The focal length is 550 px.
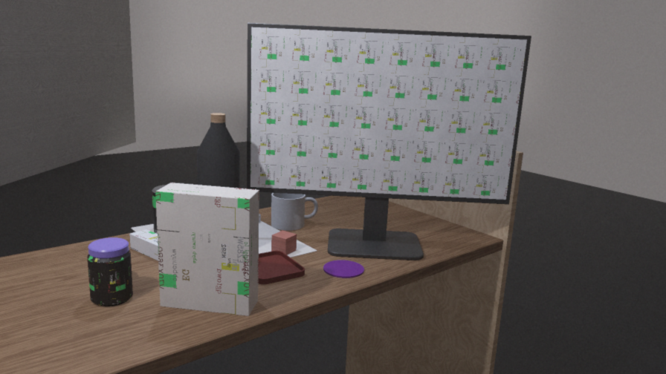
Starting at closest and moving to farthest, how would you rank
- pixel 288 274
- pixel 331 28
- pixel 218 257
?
1. pixel 218 257
2. pixel 288 274
3. pixel 331 28

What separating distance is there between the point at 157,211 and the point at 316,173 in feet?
1.419

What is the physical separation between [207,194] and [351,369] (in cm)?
124.1

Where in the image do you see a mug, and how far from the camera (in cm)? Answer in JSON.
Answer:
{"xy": [290, 211], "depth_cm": 136.9}

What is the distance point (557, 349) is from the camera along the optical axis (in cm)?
228.0

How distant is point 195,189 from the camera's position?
36.83 inches

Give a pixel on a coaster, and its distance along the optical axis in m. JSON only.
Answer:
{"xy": [343, 268], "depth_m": 1.156}

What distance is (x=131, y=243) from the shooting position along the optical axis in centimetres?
121.2

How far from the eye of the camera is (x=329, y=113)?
1227 mm

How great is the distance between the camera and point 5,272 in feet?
3.526

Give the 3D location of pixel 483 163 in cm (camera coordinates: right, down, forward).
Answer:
(34.3, -5.3, 124.8)

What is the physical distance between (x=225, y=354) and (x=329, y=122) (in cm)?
127.1

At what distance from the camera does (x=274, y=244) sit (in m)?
1.229

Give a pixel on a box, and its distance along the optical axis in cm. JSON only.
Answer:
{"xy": [208, 248], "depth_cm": 92.8}

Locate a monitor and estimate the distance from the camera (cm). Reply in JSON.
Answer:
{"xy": [383, 121], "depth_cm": 122.9}

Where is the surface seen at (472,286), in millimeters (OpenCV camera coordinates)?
(378, 269, 1484)

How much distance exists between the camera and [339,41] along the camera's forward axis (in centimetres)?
118.6

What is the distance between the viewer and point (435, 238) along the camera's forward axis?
137.6cm

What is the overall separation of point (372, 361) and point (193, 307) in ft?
3.404

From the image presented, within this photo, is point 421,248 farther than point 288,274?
Yes

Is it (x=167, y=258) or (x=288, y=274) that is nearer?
(x=167, y=258)
